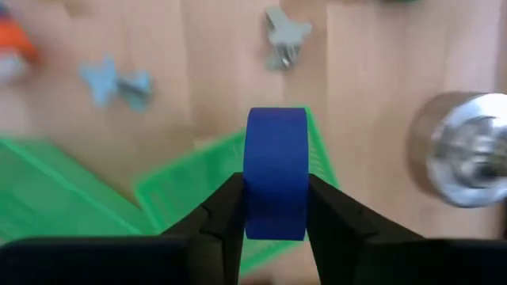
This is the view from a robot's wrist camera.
the blue tape roll, width
Roughly is fine.
0.02 meters
From the image, estimate how long the blue tape roll really is. Roughly is fine.
0.05 meters
Guess how far the blue tape roll is from the lens. Roughly is fine.
0.09 meters
